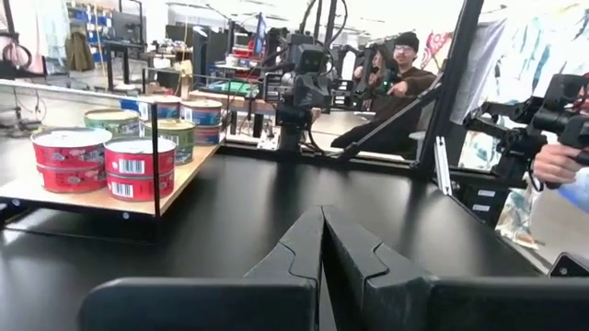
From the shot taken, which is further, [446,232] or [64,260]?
[446,232]

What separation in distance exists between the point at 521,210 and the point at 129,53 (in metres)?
4.531

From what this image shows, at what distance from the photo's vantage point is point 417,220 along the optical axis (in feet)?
1.707

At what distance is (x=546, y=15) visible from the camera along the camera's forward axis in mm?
2070

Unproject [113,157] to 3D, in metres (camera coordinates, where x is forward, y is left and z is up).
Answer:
(0.364, 0.225, 0.013)

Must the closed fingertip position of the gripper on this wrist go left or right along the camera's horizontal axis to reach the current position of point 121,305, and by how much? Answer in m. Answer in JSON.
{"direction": "left", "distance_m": 0.030}

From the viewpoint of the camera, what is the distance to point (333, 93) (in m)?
0.609

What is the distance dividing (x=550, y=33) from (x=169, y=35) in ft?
12.943

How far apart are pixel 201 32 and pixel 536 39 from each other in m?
2.917

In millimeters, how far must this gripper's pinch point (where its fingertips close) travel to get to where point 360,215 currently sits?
415

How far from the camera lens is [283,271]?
6.1 centimetres

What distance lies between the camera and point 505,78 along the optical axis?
8.010ft

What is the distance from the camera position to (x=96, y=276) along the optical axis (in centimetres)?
30.6

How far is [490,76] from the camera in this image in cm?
261.7

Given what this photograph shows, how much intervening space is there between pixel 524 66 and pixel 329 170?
2.408 meters

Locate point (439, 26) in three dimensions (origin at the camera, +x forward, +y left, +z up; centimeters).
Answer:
(337.3, -163.1, 162.4)

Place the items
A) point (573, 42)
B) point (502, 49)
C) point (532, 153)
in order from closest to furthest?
1. point (532, 153)
2. point (573, 42)
3. point (502, 49)

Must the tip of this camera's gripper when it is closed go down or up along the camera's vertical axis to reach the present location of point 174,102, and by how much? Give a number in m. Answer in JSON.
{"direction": "up", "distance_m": 0.154}

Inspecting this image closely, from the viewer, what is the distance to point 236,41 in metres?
3.369

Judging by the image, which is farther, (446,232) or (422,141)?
(422,141)

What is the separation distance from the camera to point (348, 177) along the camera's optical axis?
67.6 centimetres

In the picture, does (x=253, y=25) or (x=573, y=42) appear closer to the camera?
(x=573, y=42)

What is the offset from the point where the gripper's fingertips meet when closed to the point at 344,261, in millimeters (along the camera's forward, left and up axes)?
(-35, -2, -4)

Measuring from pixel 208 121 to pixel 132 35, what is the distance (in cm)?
409.5

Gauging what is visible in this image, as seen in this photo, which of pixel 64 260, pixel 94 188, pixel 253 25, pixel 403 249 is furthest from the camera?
pixel 253 25

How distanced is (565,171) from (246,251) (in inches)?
23.00

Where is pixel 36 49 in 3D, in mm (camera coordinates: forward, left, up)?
(3658, 3226, 1479)
